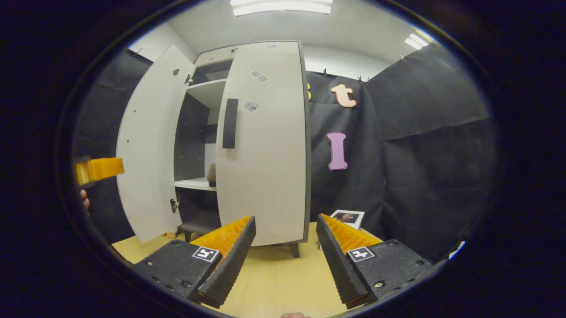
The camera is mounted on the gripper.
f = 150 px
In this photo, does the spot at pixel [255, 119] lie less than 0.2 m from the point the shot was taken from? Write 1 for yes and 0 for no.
0

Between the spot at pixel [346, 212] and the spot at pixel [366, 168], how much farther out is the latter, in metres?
0.272

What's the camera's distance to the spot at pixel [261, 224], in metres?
0.377

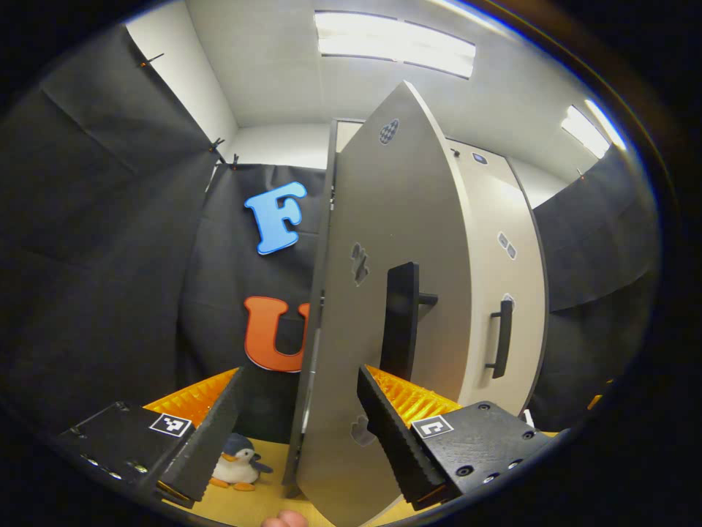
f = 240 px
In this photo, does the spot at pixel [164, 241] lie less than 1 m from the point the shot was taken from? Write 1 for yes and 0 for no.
1

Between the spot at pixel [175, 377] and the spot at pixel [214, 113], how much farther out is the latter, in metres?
0.694

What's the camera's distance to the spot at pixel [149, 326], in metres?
0.521

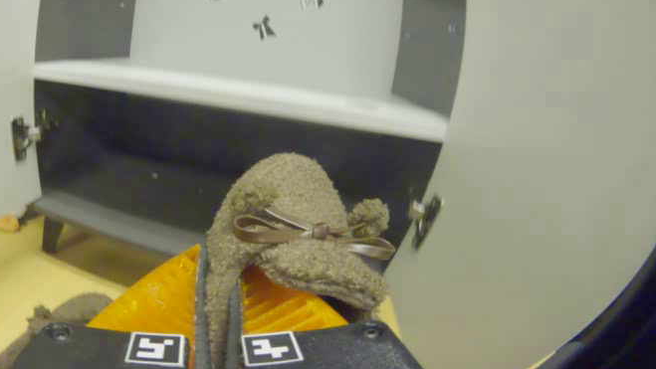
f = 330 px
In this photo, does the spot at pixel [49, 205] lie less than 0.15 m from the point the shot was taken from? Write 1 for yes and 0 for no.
0

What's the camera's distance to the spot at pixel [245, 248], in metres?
0.124

